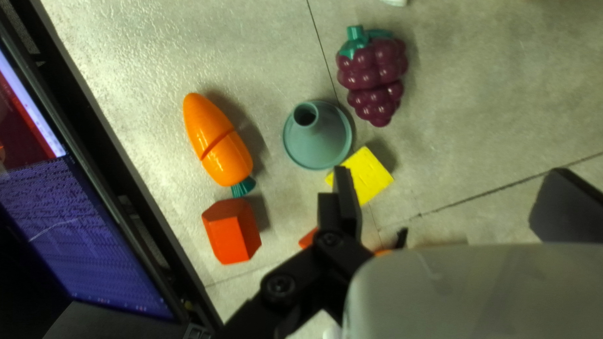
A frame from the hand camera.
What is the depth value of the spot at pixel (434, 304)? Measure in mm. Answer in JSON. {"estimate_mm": 68}
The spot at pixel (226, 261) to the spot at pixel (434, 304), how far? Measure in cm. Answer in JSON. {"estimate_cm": 22.1}
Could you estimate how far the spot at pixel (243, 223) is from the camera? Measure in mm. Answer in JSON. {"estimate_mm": 260}
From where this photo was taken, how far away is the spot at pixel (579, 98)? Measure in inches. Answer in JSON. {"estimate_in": 10.8}
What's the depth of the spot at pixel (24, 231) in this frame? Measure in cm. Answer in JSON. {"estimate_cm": 36.3}
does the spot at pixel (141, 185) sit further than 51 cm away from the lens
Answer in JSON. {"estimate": false}
